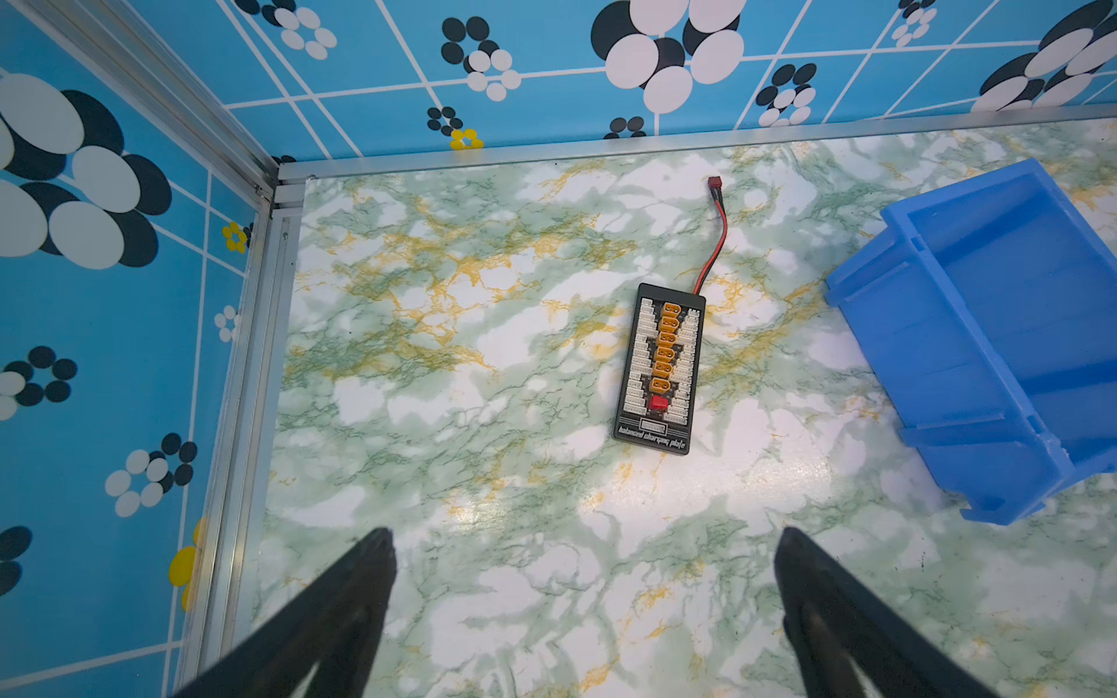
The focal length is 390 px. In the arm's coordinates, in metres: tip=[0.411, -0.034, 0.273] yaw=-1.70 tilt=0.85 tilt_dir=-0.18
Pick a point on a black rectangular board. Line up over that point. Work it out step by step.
Black rectangular board: pixel (649, 427)
Going straight down, the gripper lands at: (558, 510)
Gap right in the picture: about 0.080 m
Gap up in the picture: about 0.063 m
Picture right, in the arm's axes = (cos(yaw), sin(yaw)) = (cos(-1.70), sin(-1.70)) = (-0.129, -0.992)
Picture up, in the arm's axes = (-sin(yaw), cos(yaw)) = (0.992, -0.129)
Move = gap right * picture right + gap up * picture up = 0.080 * (-0.129, -0.992) + 0.063 * (0.992, -0.129) = (0.052, -0.087) m
New position = tip + move = (0.411, -0.034) + (0.052, -0.087) = (0.463, -0.121) m
Length of the move = sqrt(0.052^2 + (-0.087)^2) = 0.101 m
Lined up before the move (within 0.02 m)? 0.101 >= 0.02, so no
